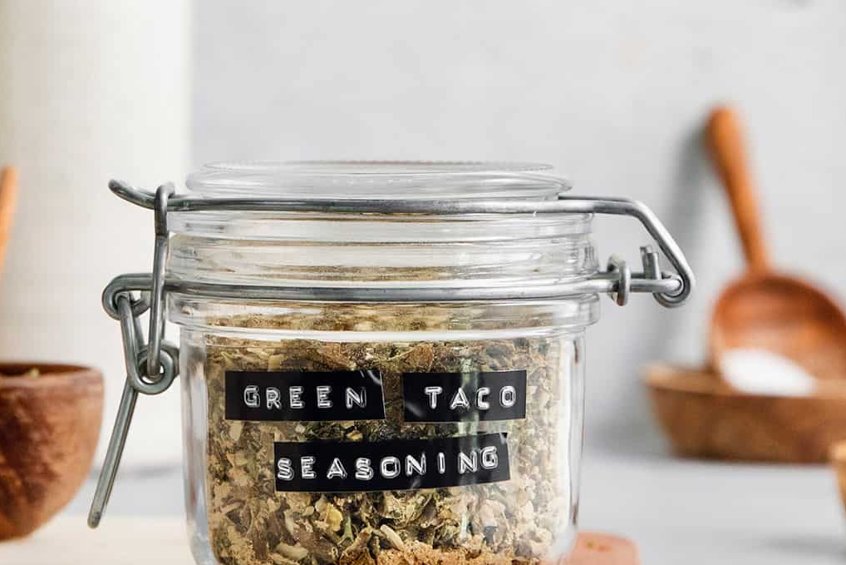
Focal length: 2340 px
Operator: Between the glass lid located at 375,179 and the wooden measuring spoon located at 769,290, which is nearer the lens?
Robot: The glass lid, I think.
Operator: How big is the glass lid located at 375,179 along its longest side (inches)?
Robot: It's about 2.9 inches long.
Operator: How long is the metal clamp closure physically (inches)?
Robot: About 4.4 inches.
